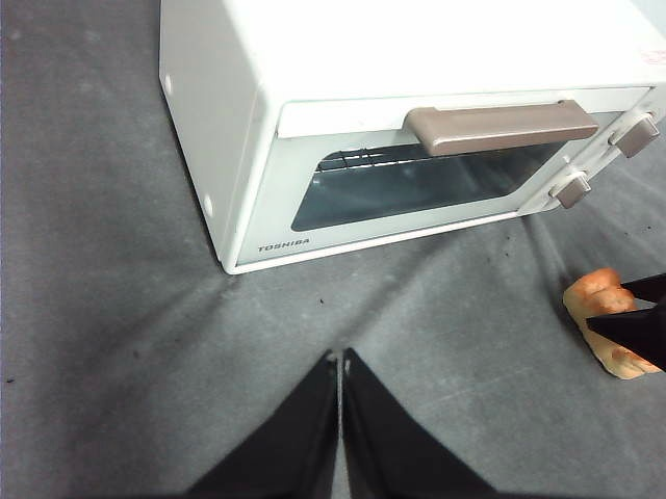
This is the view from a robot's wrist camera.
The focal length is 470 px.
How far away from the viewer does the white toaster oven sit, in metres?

The camera is 0.237 m from the white toaster oven.

